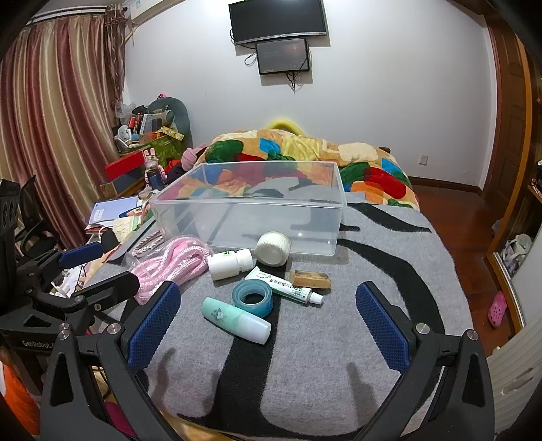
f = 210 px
1. What's the camera depth reading for the point at x=114, y=155? (in m)
1.51
2. Guess how far the point at x=368, y=333 is from the lens. (in m)
0.16
3. Which has the larger depth value, the point at x=288, y=110 or the point at x=312, y=238?
point at x=288, y=110
4. Camera-to-point at x=222, y=105 range? (in m)
1.62
